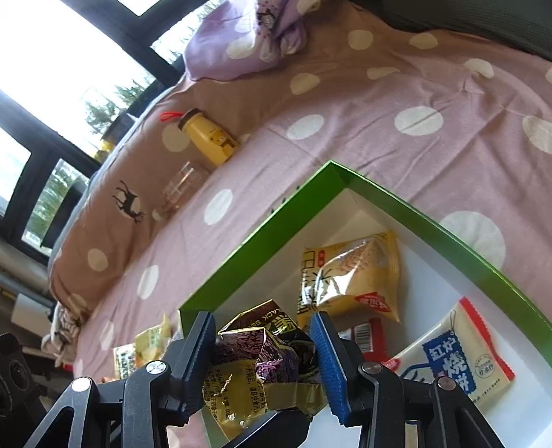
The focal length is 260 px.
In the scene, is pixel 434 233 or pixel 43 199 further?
pixel 43 199

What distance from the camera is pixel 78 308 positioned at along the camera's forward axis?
2.032 feet

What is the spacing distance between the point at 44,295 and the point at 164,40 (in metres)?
1.468

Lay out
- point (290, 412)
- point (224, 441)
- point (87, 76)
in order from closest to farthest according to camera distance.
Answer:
point (290, 412) → point (224, 441) → point (87, 76)

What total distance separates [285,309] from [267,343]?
15.6 centimetres

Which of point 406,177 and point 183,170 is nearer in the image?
point 406,177

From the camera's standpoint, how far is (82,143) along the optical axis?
0.988 metres

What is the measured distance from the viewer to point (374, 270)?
0.182 m

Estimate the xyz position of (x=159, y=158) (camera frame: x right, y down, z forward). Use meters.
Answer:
(-0.266, -0.157, 0.556)

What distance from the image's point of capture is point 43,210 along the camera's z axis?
101.0 cm

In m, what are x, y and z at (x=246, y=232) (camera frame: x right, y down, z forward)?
(-0.039, 0.011, 0.350)

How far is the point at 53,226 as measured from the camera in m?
1.078

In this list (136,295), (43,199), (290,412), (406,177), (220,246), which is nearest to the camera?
(290,412)

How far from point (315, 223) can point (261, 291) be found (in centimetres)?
8.7

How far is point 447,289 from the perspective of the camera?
6.43 inches

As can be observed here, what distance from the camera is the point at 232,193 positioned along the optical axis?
1.410ft

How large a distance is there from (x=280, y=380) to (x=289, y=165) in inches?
12.73

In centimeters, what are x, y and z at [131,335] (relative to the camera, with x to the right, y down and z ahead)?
(-26.7, 20.1, 40.1)

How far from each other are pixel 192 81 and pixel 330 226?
0.486 metres

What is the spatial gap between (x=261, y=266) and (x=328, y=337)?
0.513 ft

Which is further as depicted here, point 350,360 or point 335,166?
point 335,166

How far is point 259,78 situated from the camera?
0.505 meters

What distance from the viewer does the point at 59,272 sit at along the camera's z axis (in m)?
0.583
